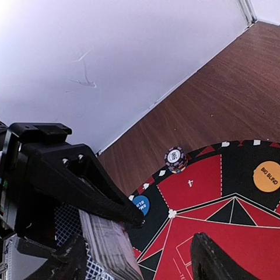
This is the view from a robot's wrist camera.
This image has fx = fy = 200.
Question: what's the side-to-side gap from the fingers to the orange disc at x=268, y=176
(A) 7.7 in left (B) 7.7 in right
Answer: (B)

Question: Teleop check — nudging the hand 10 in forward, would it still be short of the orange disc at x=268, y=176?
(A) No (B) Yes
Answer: (A)

